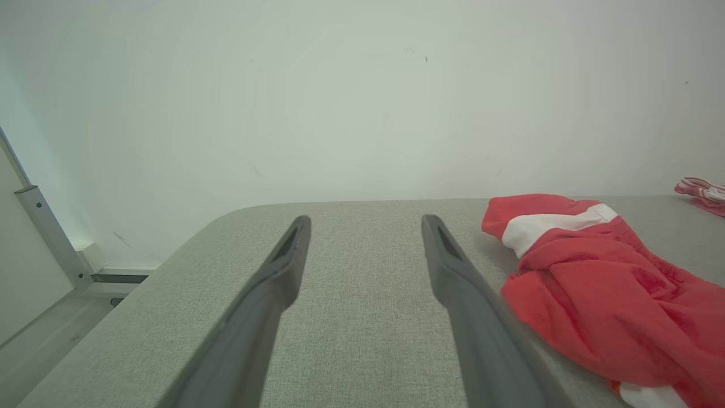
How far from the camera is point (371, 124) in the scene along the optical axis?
0.64 m

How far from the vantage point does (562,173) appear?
25.91 inches

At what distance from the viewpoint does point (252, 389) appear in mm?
61

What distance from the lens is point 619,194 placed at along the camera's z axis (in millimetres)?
668

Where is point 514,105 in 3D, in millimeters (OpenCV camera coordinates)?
(334, -246, 603)

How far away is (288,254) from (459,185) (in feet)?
2.18

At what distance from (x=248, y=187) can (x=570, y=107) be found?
791 mm

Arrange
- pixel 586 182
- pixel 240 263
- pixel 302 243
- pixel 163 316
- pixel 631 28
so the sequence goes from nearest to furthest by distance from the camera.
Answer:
pixel 302 243 → pixel 163 316 → pixel 240 263 → pixel 631 28 → pixel 586 182

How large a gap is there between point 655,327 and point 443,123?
54.0 centimetres

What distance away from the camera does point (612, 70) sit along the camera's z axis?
0.56 meters

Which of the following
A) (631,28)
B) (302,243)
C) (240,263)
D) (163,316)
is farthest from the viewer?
(631,28)

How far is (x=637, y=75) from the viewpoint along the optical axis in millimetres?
556

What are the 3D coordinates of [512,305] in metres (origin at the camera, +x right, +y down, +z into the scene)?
(0.134, 0.081, 0.245)

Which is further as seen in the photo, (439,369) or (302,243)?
(439,369)

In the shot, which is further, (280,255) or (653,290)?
(653,290)

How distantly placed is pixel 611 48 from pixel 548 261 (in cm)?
59.9

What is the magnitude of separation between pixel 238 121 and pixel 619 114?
880 mm

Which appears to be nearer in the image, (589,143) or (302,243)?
(302,243)

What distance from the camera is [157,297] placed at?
1.081ft

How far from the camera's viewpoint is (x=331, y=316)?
0.900ft

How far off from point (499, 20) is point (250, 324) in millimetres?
697

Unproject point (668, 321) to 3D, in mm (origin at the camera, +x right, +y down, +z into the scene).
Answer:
(204, 71, 172)

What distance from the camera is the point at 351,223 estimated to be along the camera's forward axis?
44.2 centimetres
